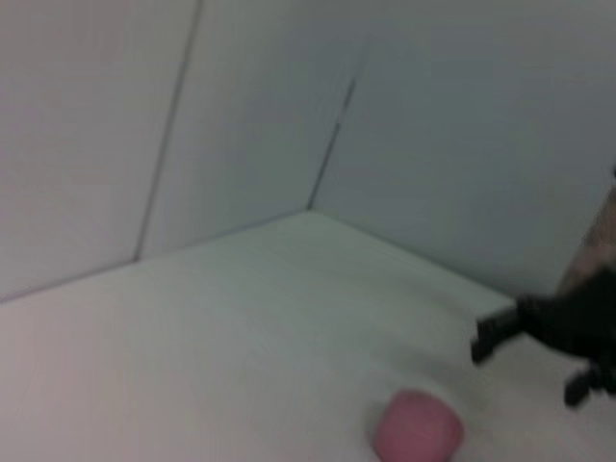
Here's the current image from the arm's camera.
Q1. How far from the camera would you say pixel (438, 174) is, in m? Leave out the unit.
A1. 0.801

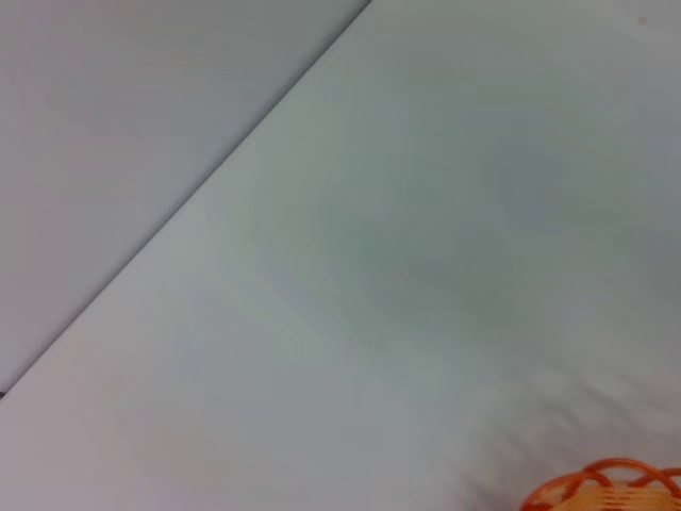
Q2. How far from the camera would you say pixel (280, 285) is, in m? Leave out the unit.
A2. 0.354

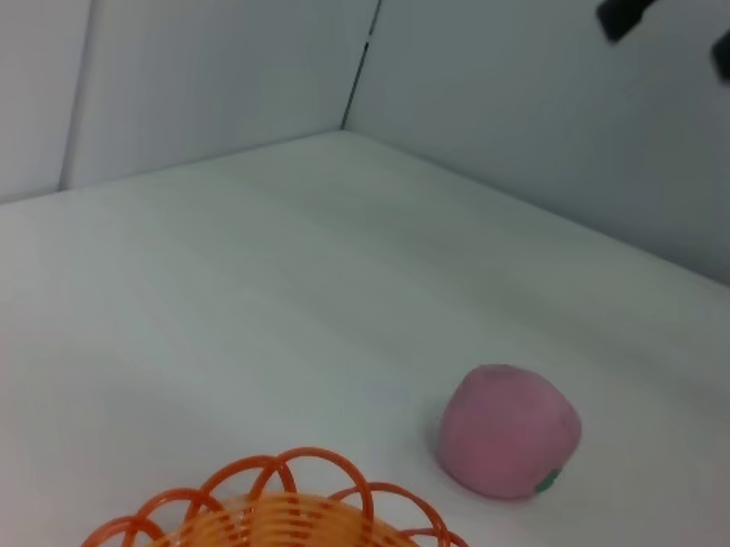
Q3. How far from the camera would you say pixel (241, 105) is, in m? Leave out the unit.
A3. 0.708

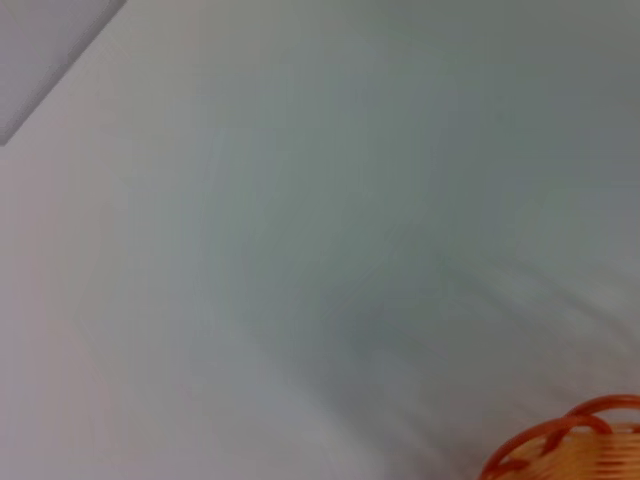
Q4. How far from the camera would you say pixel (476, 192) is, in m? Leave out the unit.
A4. 0.233

